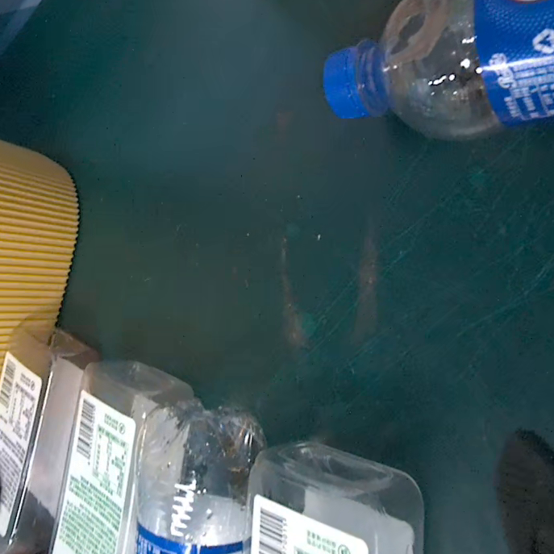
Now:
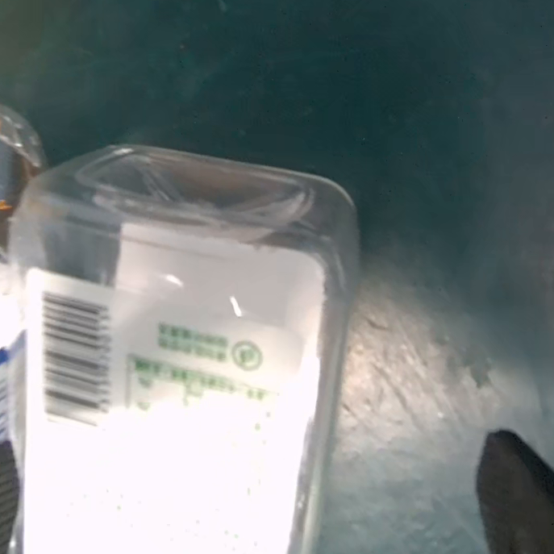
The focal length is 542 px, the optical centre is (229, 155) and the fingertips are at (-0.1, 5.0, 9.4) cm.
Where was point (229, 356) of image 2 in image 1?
[336, 553]
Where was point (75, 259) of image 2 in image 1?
[276, 493]
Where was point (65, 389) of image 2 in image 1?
out of view
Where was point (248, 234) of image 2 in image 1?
[350, 492]
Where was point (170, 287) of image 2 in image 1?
[316, 513]
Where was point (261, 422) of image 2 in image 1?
out of view
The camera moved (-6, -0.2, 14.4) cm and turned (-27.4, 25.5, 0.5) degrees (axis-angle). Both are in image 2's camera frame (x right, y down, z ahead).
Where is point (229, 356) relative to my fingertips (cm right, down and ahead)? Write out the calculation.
Same point in image 1: (336, 553)
Lens distortion: small
Corrected for the turn = (336, 553) rotated by (27.4, -25.5, -0.5) degrees = (91, 240)
Shift in x = 91 - 229 = -138 px
Pixels from centre = 91 - 229 = -138 px
Depth = (focal length × move right - pixels from centre × move ahead) / shift = (542 × (-6) - (-138) × 14.4) / (-138) = (-3252 - (-1987.2)) / (-138) = -1264.8 / (-138) = 9.2 cm
Right of the camera ≈ 0.0 cm
Down from the camera ≈ 3.2 cm
From the fingertips = (right, down, depth) - fingertips = (0.0, 3.2, 9.2) - (-0.1, 5.0, 9.4) = (0.1, -1.8, -0.2) cm
Between the fingers? maybe
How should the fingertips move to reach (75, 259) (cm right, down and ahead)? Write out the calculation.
Same point in image 1: (276, 493)
Lens distortion: small, but non-square pixels can throw off triangulation
Estimated depth ≈ 9.6 cm
Right of the camera = (x - centre x) × depth / focal length = (75 - 229) × 9.6 / 542 = -2.7 cm
Down from the camera = (y - centre y) × depth / focal length = (259 - 155) × 9.6 / 542 = 1.8 cm
From the fingertips = (right, down, depth) - fingertips = (-2.7, 1.8, 9.6) - (-0.1, 5.0, 9.4) = (-2.6, -3.2, 0.2) cm
Between the fingers? no
